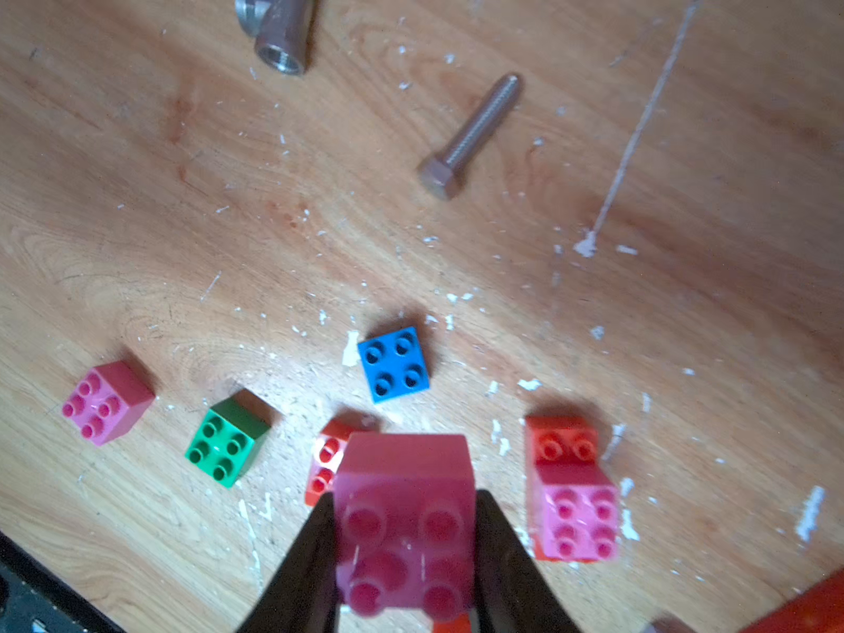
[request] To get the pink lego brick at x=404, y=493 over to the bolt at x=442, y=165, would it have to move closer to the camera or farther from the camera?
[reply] Farther.
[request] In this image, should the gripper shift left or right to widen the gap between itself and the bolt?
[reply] Left.
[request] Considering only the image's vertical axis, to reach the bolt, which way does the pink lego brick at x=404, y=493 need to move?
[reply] Up.
